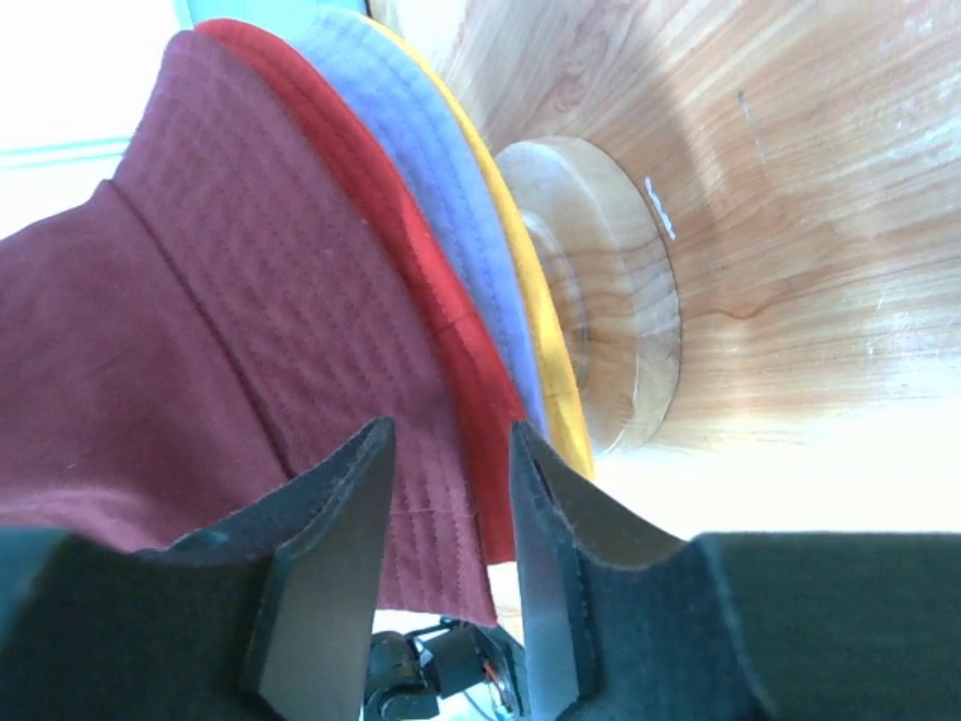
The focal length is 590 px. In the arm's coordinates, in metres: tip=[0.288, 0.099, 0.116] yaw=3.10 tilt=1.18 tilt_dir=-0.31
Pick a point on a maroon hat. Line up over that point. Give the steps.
Maroon hat: at (207, 322)
Where the gripper would land: (468, 428)
Error right in the image ≈ -0.043 m
Error up in the image ≈ 0.021 m
Image right, in the arm's axes = (cos(yaw), sin(yaw)) = (cos(3.10), sin(3.10)) = (-0.999, 0.042)
Image up, in the arm's axes = (-sin(yaw), cos(yaw)) = (-0.042, -0.999)
Move = error right × image right + error up × image up = -0.043 × (-0.999, 0.042) + 0.021 × (-0.042, -0.999) = (0.042, -0.023) m
New position = tip + move = (0.288, 0.099) + (0.042, -0.023) = (0.330, 0.076) m
Distance to move = √(0.042² + (-0.023)²) = 0.048 m
Already lined up (within 0.02 m)? 0.048 ≥ 0.02, so no
